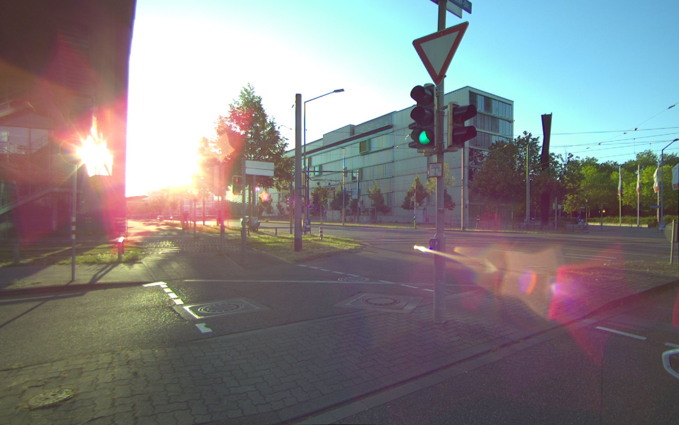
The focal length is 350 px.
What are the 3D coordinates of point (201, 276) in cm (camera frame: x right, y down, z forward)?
(-371, 154, 919)

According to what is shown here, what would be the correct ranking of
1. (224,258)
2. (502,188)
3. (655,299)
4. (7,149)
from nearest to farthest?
(655,299), (224,258), (7,149), (502,188)

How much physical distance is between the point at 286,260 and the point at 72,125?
27.8 metres

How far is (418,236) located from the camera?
20.6 meters

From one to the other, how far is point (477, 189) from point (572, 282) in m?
54.7

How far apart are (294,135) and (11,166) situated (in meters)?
24.0

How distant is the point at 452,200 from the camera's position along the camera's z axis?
2572 inches

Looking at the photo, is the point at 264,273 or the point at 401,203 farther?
the point at 401,203

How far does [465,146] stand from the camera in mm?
68908

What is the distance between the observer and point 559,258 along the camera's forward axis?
11.9m

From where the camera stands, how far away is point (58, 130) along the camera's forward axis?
80.3 feet

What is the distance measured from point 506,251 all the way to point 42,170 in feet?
102

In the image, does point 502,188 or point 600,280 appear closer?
point 600,280

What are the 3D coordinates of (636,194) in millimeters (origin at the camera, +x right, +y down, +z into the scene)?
(56231, -3789, 66617)

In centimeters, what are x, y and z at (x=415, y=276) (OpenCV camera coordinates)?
(179, 143, 847)

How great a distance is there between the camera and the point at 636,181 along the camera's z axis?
6775 centimetres

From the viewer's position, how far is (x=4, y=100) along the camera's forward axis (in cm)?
2428

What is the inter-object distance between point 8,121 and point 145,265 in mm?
27865

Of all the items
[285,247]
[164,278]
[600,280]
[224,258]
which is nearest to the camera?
[600,280]

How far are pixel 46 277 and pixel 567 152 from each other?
5595 centimetres

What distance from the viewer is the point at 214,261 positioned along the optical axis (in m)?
11.6

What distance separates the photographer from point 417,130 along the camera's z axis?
476cm

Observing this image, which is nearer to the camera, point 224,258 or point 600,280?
point 600,280
